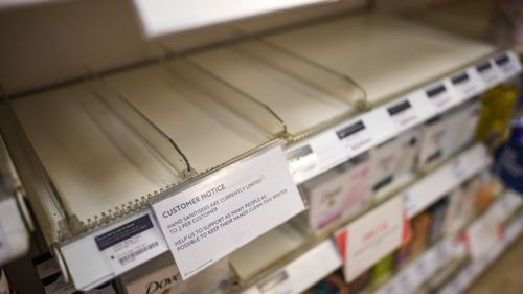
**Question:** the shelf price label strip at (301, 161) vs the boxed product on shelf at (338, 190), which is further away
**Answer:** boxed product on shelf

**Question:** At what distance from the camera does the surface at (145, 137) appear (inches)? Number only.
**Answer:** 23.1

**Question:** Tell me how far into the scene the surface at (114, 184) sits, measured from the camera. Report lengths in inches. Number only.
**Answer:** 21.0

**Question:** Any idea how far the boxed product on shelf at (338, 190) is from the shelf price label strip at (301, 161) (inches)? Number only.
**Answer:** 7.4

